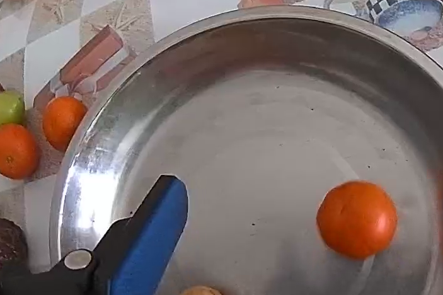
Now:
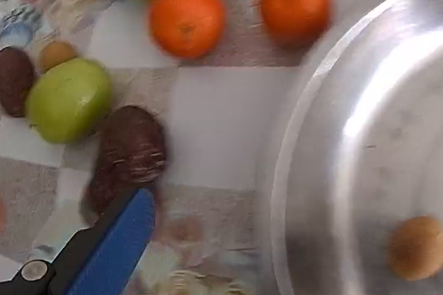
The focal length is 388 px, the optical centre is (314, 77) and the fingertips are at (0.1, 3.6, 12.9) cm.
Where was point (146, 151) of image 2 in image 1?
[4, 246]
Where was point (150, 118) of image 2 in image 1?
[10, 225]
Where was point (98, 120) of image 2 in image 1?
out of view
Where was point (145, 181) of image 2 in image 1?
[6, 265]
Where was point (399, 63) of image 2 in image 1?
[137, 145]
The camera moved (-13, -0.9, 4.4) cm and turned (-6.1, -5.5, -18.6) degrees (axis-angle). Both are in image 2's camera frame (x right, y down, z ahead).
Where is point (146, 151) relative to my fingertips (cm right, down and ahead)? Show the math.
In image 1: (4, 246)
Lens distortion: too large to triangulate
Estimated depth ~ 15.5 cm
Right of the camera ~ -7.3 cm
Down from the camera ~ 3.2 cm
From the fingertips = (right, down, depth) - fingertips = (-7.3, 3.2, 15.5) - (0.1, 3.6, 12.9) = (-7.4, -0.4, 2.6) cm
Would the fingertips close on that exact spot? no
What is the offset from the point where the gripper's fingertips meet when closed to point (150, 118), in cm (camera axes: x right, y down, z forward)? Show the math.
In image 1: (10, 225)
Lens distortion: too large to triangulate
Estimated depth ~ 16.0 cm
Right of the camera ~ -7.2 cm
Down from the camera ~ 1.8 cm
From the fingertips = (right, down, depth) - fingertips = (-7.2, 1.8, 16.0) - (0.1, 3.6, 12.9) = (-7.3, -1.8, 3.1) cm
Would the fingertips close on that exact spot? no
